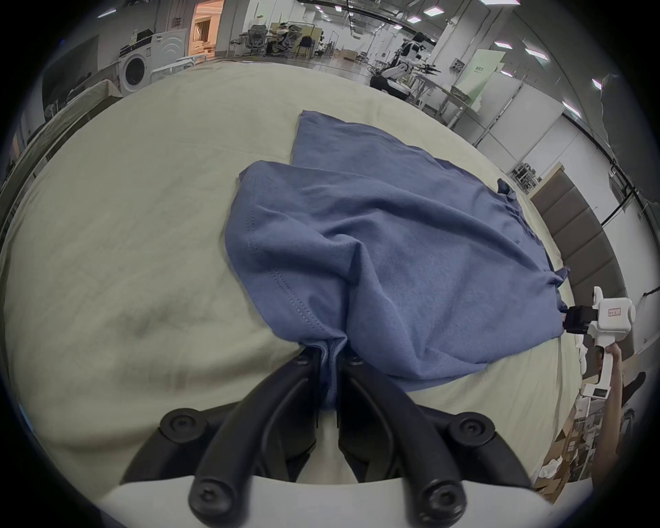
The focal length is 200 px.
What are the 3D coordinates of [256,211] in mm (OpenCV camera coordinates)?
(-46, -34, 114)

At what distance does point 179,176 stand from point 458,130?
4541 millimetres

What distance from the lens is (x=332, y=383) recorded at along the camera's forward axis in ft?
0.29

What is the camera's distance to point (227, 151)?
14.2 cm

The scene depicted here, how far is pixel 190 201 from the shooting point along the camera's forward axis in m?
0.11

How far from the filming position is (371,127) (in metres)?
0.23

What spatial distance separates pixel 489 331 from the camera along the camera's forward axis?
0.14m

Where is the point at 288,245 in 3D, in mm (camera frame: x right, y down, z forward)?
(-23, -11, 108)

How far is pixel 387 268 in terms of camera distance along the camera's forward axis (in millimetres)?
135

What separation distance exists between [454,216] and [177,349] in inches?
9.83

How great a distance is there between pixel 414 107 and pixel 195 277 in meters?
0.96

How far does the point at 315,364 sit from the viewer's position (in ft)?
0.28

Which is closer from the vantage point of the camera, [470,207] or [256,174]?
[256,174]

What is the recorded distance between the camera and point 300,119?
0.650 feet

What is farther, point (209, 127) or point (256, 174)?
point (209, 127)

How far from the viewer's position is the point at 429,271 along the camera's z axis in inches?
5.85

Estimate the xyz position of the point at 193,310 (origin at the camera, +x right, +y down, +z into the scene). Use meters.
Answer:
(-0.069, 0.023, 0.081)

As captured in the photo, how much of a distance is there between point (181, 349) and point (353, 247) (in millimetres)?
111

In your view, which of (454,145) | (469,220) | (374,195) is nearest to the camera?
(374,195)

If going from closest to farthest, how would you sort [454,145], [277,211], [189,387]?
[189,387] < [277,211] < [454,145]

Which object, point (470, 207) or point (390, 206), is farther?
point (470, 207)

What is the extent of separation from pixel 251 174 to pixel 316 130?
118 mm

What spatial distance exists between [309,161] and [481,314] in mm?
218
